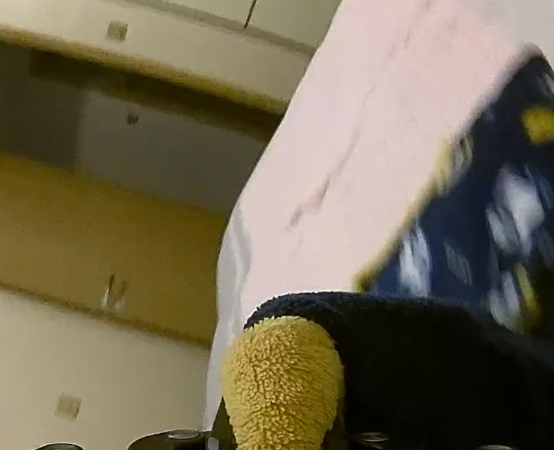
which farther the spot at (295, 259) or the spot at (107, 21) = spot at (107, 21)
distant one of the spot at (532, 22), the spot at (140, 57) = spot at (140, 57)
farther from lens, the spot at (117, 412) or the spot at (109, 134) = spot at (109, 134)
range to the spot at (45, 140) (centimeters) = 352
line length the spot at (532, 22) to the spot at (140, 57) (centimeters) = 207
